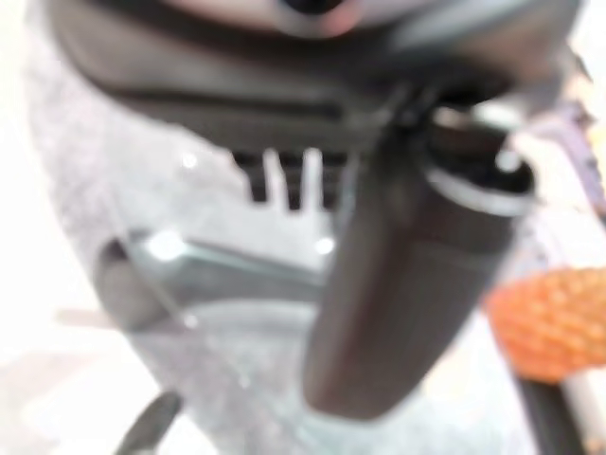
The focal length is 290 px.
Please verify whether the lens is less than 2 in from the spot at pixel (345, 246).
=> No
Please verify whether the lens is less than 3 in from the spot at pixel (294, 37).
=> Yes
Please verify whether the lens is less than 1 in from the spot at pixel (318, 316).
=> No
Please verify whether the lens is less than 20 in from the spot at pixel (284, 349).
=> Yes
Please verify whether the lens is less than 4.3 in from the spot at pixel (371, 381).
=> Yes
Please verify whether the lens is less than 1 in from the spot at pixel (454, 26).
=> No
